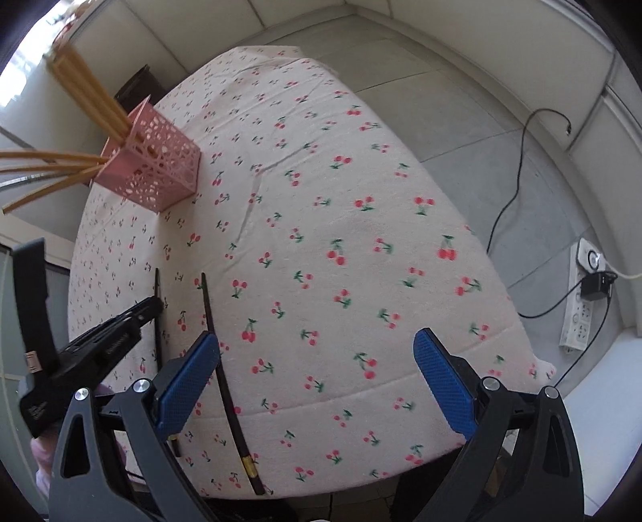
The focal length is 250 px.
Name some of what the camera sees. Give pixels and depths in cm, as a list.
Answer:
- pink holder (157, 169): 18.1 cm
- desk (361, 181): 18.0 cm

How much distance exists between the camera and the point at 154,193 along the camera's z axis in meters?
0.212

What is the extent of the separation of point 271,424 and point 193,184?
23.8 cm

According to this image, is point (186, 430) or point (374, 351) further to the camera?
point (186, 430)

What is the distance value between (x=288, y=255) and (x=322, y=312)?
0.050 meters

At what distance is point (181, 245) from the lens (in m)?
0.220

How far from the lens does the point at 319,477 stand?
13.1cm

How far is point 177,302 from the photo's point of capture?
8.07 inches

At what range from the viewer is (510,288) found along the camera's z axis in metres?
0.339

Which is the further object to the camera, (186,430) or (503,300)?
(186,430)

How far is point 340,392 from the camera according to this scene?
146 millimetres

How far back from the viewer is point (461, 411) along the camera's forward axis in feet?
0.201

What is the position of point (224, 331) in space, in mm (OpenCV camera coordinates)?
(-73, 52, 182)

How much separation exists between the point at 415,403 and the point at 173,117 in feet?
1.550

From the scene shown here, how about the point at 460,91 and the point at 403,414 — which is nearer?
the point at 403,414

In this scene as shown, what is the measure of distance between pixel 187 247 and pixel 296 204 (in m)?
0.116

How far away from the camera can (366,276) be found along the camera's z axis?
0.529 ft

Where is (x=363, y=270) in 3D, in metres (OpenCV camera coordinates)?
(0.031, 0.004, 0.162)
